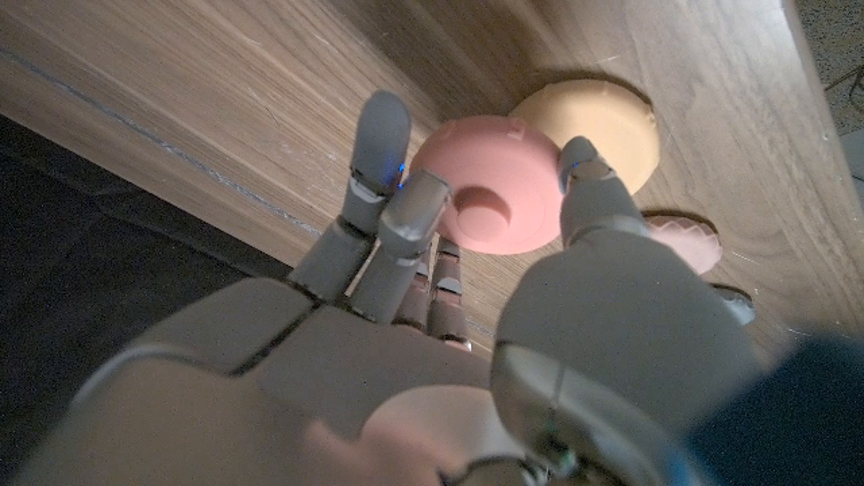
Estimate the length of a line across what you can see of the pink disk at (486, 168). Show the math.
True size ≈ 5.8 cm
Endpoints: (486, 116), (486, 253)
Size in the image = 253 − 116 = 137 px
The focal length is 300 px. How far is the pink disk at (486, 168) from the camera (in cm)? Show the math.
Distance from the camera = focal length × true size ÷ size in the image = 300 × 5.8 ÷ 137 = 12.7 cm
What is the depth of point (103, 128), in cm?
40.0
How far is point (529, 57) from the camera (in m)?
0.160
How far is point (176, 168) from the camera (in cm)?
42.8
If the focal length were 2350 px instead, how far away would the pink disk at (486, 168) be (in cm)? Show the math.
Distance from the camera = focal length × true size ÷ size in the image = 2350 × 5.8 ÷ 137 = 99.5 cm
